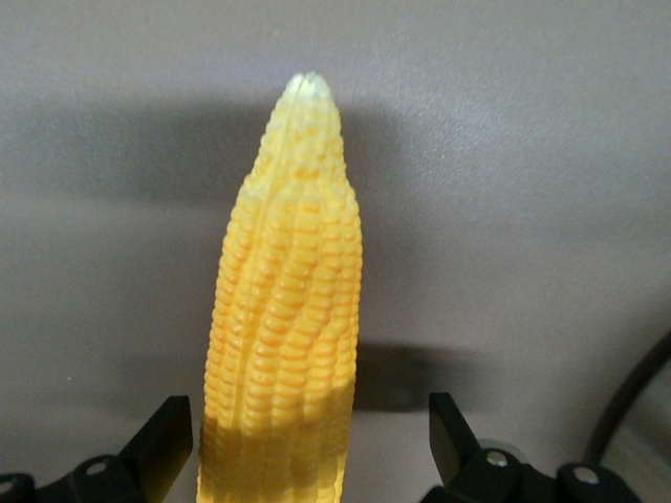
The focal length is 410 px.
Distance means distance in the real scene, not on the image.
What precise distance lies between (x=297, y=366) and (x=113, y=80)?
106mm

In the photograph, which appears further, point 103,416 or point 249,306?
point 103,416

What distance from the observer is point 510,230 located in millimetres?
140

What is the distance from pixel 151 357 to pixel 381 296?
0.294 ft

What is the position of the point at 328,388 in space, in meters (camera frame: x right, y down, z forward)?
(-0.003, 0.038, 0.115)

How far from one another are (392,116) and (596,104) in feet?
0.21

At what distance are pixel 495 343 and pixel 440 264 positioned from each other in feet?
0.12

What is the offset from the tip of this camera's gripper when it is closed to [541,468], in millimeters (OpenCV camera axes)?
(94, 29, 1)

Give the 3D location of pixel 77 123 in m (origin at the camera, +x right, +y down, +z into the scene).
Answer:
(-0.085, -0.042, 0.131)

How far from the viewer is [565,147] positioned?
0.13 m

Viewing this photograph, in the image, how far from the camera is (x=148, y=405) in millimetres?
158

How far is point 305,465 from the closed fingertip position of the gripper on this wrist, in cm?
4.6

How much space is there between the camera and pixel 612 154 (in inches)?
5.23

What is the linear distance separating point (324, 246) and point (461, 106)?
67mm

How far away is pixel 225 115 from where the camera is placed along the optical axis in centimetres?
13.0

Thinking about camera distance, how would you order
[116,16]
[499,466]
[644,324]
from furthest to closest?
1. [644,324]
2. [116,16]
3. [499,466]

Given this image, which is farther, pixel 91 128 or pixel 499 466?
pixel 91 128

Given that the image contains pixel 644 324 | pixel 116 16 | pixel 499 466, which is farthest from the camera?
pixel 644 324

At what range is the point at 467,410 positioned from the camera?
15.8 cm

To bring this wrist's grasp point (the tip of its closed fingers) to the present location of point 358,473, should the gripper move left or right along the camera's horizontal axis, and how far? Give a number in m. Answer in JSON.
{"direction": "right", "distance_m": 0.019}

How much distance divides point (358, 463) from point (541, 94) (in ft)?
0.50

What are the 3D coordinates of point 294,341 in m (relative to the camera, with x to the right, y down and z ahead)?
(-0.012, 0.024, 0.109)

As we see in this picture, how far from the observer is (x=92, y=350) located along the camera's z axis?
0.499ft

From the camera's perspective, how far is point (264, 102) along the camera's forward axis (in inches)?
5.09

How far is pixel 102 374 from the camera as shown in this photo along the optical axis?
6.09 inches

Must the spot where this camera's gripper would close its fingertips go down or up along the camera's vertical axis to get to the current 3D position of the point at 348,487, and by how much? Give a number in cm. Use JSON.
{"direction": "down", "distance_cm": 3.8}

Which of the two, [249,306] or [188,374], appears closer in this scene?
[249,306]
